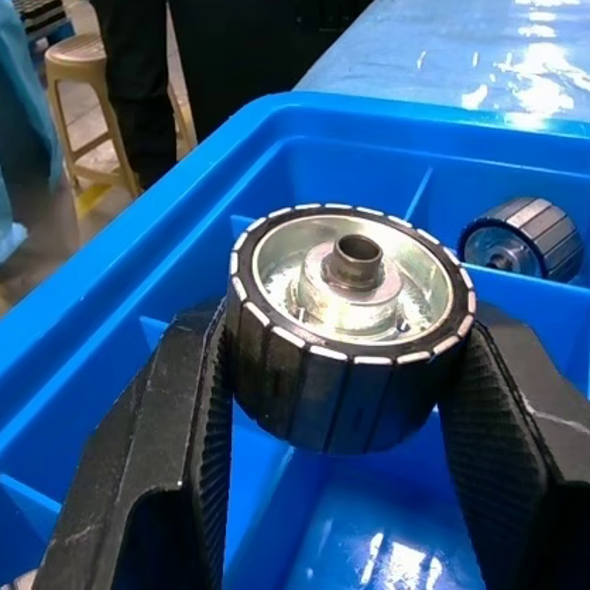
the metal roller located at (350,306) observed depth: 0.077 metres.
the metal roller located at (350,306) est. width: 0.034 metres.
